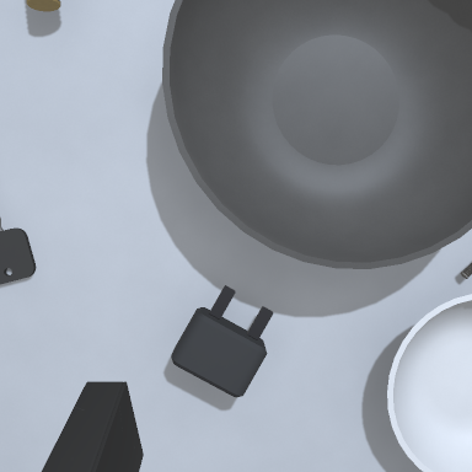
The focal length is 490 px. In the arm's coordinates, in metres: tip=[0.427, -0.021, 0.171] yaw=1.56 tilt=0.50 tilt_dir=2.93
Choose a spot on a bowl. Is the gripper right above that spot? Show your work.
Bowl: at (353, 118)
Going straight down, the gripper lands at: (290, 295)
Error right in the image ≈ 0.035 m
Error up in the image ≈ 0.093 m
Image right, in the arm's axes = (cos(yaw), sin(yaw)) = (cos(1.56), sin(1.56)) = (0.011, 1.000)
Image up, in the arm's axes = (-sin(yaw), cos(yaw)) = (-1.000, 0.011)
Move = error right × image right + error up × image up = 0.035 × (0.011, 1.000) + 0.093 × (-1.000, 0.011) = (-0.093, 0.036) m
Goal = tip + move = (0.427, -0.021) + (-0.093, 0.036) = (0.334, 0.015) m
Length of the move = √((-0.093)² + 0.036²) = 0.100 m
Lined up (within 0.02 m)? 0.100 ≥ 0.02, so no
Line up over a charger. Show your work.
Charger: at (221, 347)
Going straight down, the gripper lands at: (290, 295)
Error right in the image ≈ -0.037 m
Error up in the image ≈ -0.020 m
Image right, in the arm's axes = (cos(yaw), sin(yaw)) = (cos(1.56), sin(1.56)) = (0.011, 1.000)
Image up, in the arm's axes = (-sin(yaw), cos(yaw)) = (-1.000, 0.011)
Move = error right × image right + error up × image up = -0.037 × (0.011, 1.000) + (-0.020) × (-1.000, 0.011) = (0.020, -0.037) m
Goal = tip + move = (0.427, -0.021) + (0.020, -0.037) = (0.447, -0.058) m
Length of the move = √(0.020² + (-0.037)²) = 0.042 m
Lined up to begin with (within 0.02 m)? 0.042 ≥ 0.02, so no
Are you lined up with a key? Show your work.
Key: at (0, 245)
Going straight down, the gripper lands at: (290, 295)
Error right in the image ≈ -0.147 m
Error up in the image ≈ 0.030 m
Image right, in the arm's axes = (cos(yaw), sin(yaw)) = (cos(1.56), sin(1.56)) = (0.011, 1.000)
Image up, in the arm's axes = (-sin(yaw), cos(yaw)) = (-1.000, 0.011)
Move = error right × image right + error up × image up = -0.147 × (0.011, 1.000) + 0.030 × (-1.000, 0.011) = (-0.032, -0.147) m
Goal = tip + move = (0.427, -0.021) + (-0.032, -0.147) = (0.395, -0.168) m
Length of the move = √((-0.032)² + (-0.147)²) = 0.150 m
Lined up (within 0.02 m)? 0.150 ≥ 0.02, so no
